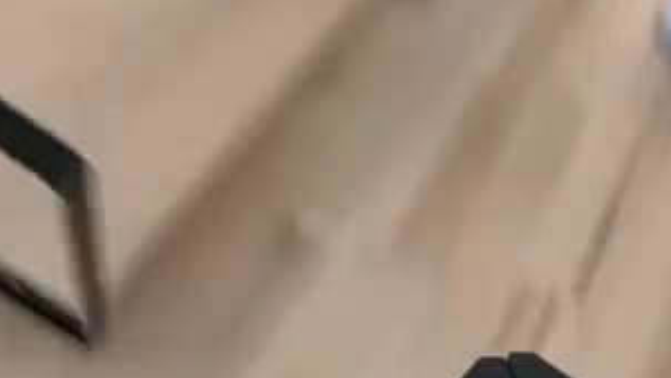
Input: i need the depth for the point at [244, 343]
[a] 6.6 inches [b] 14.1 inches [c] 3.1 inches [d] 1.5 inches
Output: [b] 14.1 inches
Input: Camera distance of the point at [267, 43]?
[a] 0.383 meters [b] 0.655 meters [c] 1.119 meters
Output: [a] 0.383 meters
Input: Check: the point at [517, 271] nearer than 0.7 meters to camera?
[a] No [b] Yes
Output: [b] Yes
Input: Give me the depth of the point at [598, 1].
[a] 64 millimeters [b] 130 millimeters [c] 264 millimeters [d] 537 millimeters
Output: [d] 537 millimeters
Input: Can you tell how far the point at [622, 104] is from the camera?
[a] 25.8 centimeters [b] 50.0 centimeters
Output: [b] 50.0 centimeters
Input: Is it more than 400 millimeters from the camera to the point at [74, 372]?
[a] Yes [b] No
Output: [b] No
